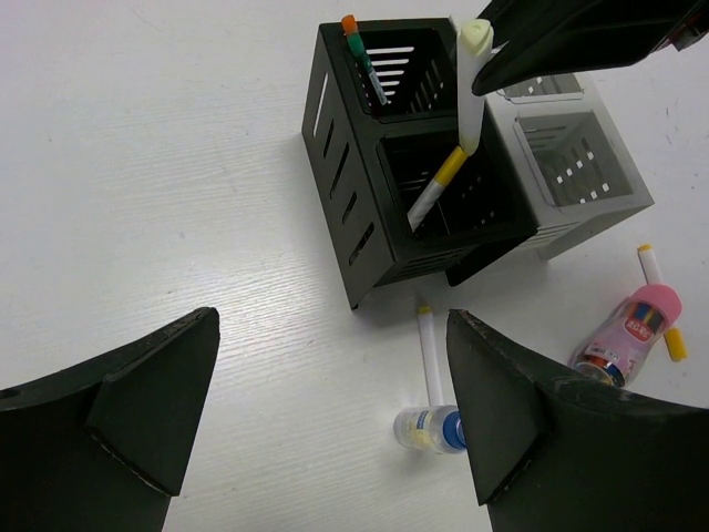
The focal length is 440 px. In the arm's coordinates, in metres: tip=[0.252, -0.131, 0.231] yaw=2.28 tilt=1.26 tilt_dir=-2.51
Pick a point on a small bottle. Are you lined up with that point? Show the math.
Small bottle: at (427, 429)
Spot straight below the gripper: (277, 387)
Gap right in the picture ≈ 0.097 m
Gap up in the picture ≈ -0.032 m
Picture right, in the arm's axes = (cos(yaw), sin(yaw)) = (cos(2.28), sin(2.28)) = (-0.651, 0.759)
Picture up, in the arm's axes = (-sin(yaw), cos(yaw)) = (-0.759, -0.651)
Move = gap right * picture right + gap up * picture up = 0.097 * (-0.651, 0.759) + (-0.032) * (-0.759, -0.651) = (-0.039, 0.094) m
Target = tip + move = (0.252, -0.131) + (-0.039, 0.094) = (0.213, -0.037) m
Distance to move = sqrt((-0.039)^2 + 0.094^2) = 0.102 m
Lined up (within 0.02 m)? 0.102 >= 0.02, so no
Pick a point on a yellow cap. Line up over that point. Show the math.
Yellow cap: at (672, 337)
Spot straight below the gripper: (277, 387)
Gap right in the picture ≈ 0.393 m
Gap up in the picture ≈ 0.058 m
Picture right, in the arm's axes = (cos(yaw), sin(yaw)) = (cos(2.28), sin(2.28)) = (-0.651, 0.759)
Picture up, in the arm's axes = (-sin(yaw), cos(yaw)) = (-0.759, -0.651)
Move = gap right * picture right + gap up * picture up = 0.393 * (-0.651, 0.759) + 0.058 * (-0.759, -0.651) = (-0.300, 0.261) m
Target = tip + move = (0.252, -0.131) + (-0.300, 0.261) = (-0.048, 0.130) m
Distance to move = sqrt((-0.300)^2 + 0.261^2) = 0.398 m
Lined up already (within 0.02 m)? 0.398 >= 0.02, so no
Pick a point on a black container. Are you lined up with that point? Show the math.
Black container: at (374, 154)
Spot straight below the gripper: (277, 387)
Gap right in the picture ≈ 0.045 m
Gap up in the picture ≈ 0.137 m
Picture right, in the arm's axes = (cos(yaw), sin(yaw)) = (cos(2.28), sin(2.28)) = (-0.651, 0.759)
Picture up, in the arm's axes = (-sin(yaw), cos(yaw)) = (-0.759, -0.651)
Move = gap right * picture right + gap up * picture up = 0.045 * (-0.651, 0.759) + 0.137 * (-0.759, -0.651) = (-0.133, -0.055) m
Target = tip + move = (0.252, -0.131) + (-0.133, -0.055) = (0.119, -0.186) m
Distance to move = sqrt((-0.133)^2 + (-0.055)^2) = 0.144 m
Lined up (within 0.02 m)? 0.144 >= 0.02, so no
